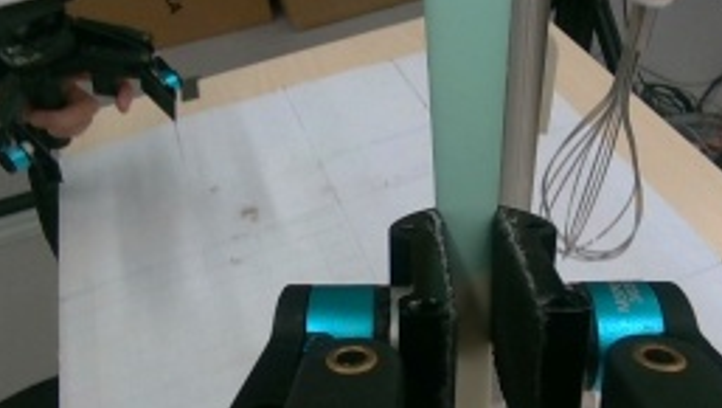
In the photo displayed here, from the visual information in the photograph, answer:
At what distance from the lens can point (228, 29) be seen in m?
2.12

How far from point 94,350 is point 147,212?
0.15 m

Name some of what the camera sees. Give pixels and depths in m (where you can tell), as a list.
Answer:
- wire whisk (599,178)
- pole (526,54): 0.210 m

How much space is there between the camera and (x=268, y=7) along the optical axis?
82.87 inches

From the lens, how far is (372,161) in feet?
1.93

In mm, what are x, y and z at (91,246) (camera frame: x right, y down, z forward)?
(-238, 38, 559)

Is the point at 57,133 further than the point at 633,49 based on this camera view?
Yes

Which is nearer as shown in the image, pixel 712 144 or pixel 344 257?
pixel 344 257

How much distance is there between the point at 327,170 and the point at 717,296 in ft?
1.15

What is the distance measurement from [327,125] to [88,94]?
0.22 m

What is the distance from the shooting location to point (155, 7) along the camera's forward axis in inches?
78.17

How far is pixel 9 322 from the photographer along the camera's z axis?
1.34 metres

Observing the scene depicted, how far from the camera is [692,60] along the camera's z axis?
171.2cm

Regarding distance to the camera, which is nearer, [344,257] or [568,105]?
[344,257]

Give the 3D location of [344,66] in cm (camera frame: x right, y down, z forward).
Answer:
(-1.9, -16.4, 74.3)

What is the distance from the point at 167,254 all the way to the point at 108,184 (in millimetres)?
128

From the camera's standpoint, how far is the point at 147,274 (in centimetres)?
52.4

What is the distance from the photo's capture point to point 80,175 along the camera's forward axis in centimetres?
63.2
